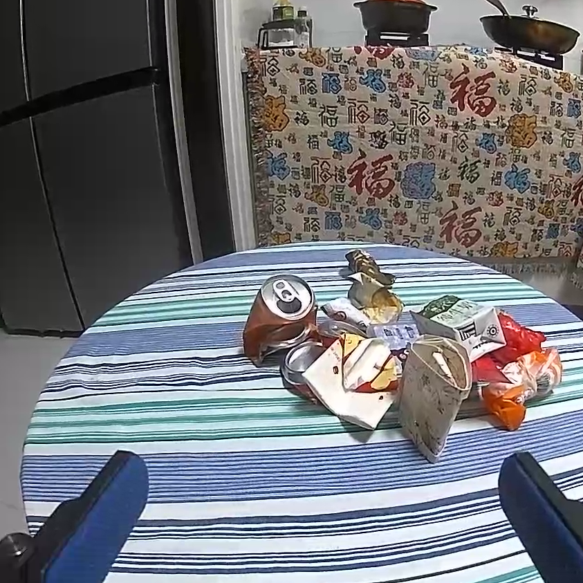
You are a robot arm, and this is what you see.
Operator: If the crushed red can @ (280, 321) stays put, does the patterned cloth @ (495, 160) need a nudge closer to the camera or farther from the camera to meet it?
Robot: Closer.
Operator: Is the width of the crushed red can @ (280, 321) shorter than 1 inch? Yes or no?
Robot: No.
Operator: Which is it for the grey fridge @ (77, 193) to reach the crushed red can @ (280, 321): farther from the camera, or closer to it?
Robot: Closer.
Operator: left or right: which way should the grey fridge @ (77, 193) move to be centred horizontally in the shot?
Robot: Right.
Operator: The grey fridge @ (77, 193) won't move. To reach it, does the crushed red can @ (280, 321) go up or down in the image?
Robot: Up.
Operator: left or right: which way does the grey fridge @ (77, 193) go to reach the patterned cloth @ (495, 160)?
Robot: Right.
